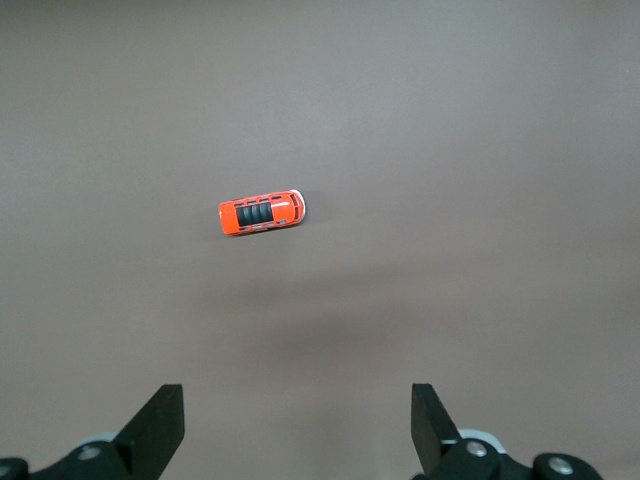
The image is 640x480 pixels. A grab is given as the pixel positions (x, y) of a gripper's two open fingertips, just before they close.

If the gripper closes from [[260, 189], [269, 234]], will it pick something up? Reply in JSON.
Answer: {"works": true}

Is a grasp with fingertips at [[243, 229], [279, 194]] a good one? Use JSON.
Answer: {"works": false, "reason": "too_narrow"}

